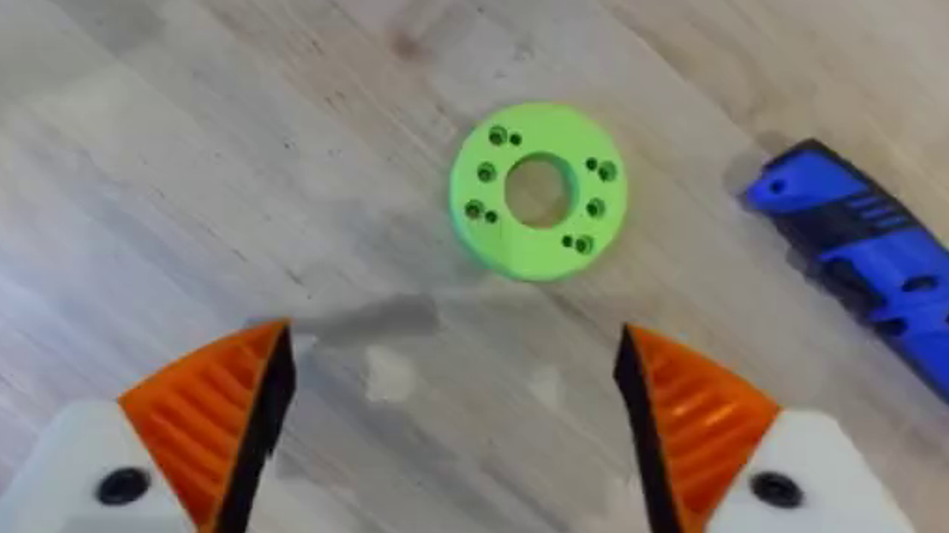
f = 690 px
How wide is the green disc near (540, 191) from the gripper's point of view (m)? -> 0.087 m
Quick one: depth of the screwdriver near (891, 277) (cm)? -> 33.2 cm
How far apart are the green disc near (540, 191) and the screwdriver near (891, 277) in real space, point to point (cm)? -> 17.5 cm
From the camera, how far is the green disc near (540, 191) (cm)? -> 35.2 cm
